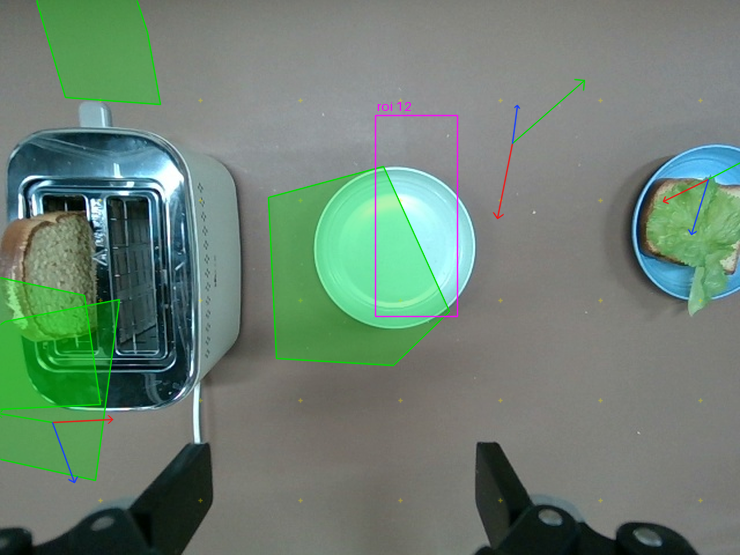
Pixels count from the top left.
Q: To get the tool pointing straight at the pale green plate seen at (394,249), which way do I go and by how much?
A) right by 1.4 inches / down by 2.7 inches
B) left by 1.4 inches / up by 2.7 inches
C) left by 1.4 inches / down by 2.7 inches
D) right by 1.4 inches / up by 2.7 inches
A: D)
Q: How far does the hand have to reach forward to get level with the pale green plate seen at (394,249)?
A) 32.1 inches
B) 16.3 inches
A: B)
